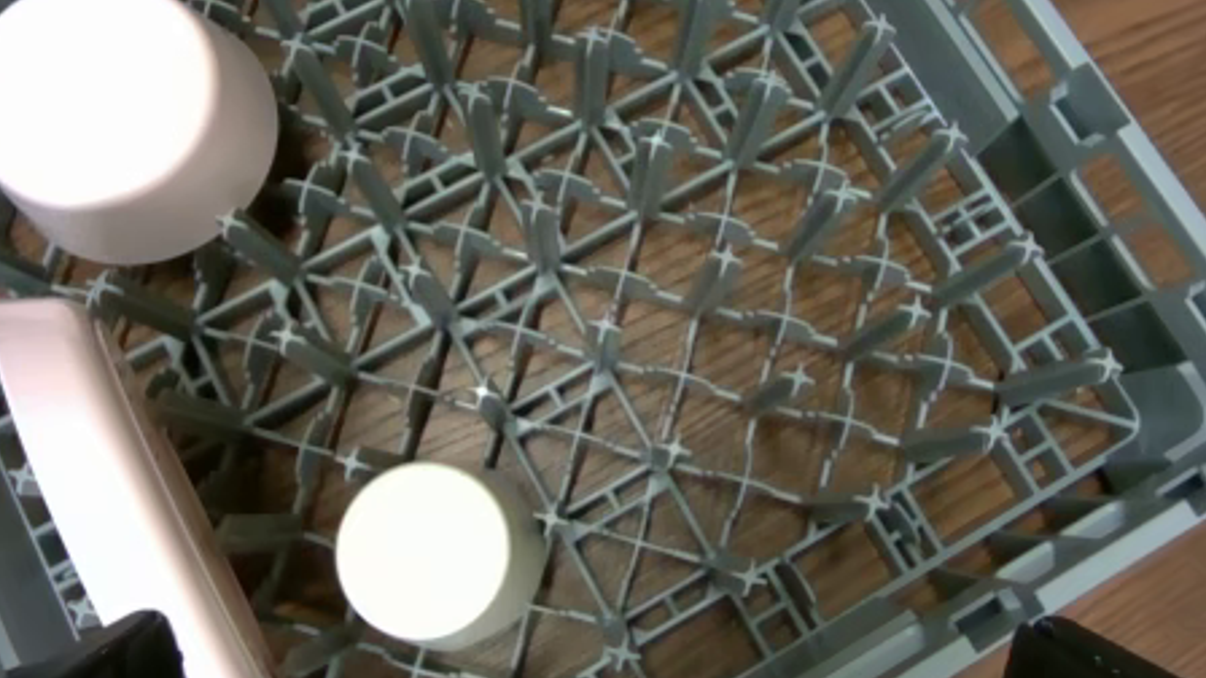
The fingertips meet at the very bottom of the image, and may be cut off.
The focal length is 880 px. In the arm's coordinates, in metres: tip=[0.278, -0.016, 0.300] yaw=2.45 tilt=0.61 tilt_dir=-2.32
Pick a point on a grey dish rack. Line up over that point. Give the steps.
Grey dish rack: pixel (784, 388)
Where the gripper would land: (568, 547)
Error right in the picture ≈ 0.090 m
Error up in the picture ≈ 0.068 m
Picture right, in the arm's axes = (cos(yaw), sin(yaw)) = (cos(2.45), sin(2.45)) = (-0.770, 0.638)
Picture up, in the arm's axes = (-sin(yaw), cos(yaw)) = (-0.638, -0.770)
Move = error right * picture right + error up * picture up = 0.090 * (-0.770, 0.638) + 0.068 * (-0.638, -0.770) = (-0.113, 0.005) m
Goal = tip + move = (0.278, -0.016) + (-0.113, 0.005) = (0.165, -0.011) m
Distance to move = sqrt((-0.113)^2 + 0.005^2) = 0.113 m
Lined up before the move (within 0.02 m)? 0.113 >= 0.02, so no
